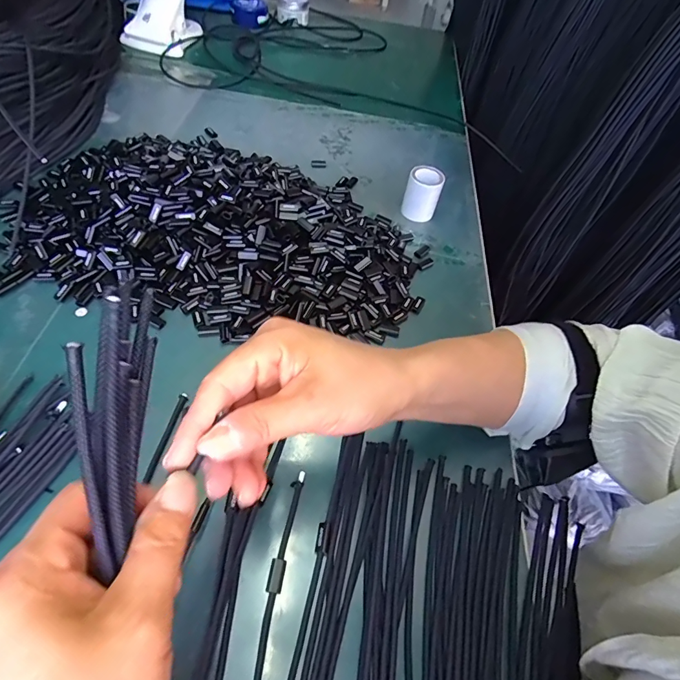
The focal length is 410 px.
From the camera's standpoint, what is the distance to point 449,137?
635 mm

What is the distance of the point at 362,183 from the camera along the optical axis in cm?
53.1

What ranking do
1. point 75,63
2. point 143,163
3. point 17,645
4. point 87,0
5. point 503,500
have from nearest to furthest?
point 17,645
point 503,500
point 143,163
point 75,63
point 87,0

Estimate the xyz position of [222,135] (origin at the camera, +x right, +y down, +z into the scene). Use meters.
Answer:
(-0.164, -0.285, 0.568)

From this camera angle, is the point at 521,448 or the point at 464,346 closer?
the point at 464,346

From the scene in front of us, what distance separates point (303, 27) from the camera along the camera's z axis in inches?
31.47

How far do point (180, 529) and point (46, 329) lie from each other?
0.290m

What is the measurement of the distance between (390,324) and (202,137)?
379 millimetres

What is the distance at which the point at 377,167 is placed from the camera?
558 mm

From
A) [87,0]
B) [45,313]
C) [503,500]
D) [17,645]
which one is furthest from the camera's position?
[87,0]

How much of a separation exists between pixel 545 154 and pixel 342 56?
1.351 feet

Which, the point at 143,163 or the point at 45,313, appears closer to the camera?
the point at 45,313

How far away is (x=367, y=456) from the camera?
323mm

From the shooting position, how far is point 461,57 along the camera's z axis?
77.5cm

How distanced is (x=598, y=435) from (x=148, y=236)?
42.3cm

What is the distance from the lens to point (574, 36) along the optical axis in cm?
48.8

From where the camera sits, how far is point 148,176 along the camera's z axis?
42.3 centimetres

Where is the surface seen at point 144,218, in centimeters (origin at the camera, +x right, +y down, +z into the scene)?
(-19.4, -12.0, 40.5)

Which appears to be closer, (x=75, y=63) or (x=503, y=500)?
(x=503, y=500)

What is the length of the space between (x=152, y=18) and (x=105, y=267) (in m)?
0.540

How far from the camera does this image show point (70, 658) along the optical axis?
0.394 ft

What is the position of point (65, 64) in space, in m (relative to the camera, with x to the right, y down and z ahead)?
(-0.328, -0.330, 0.489)

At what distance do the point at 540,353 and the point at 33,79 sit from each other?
57.7 centimetres
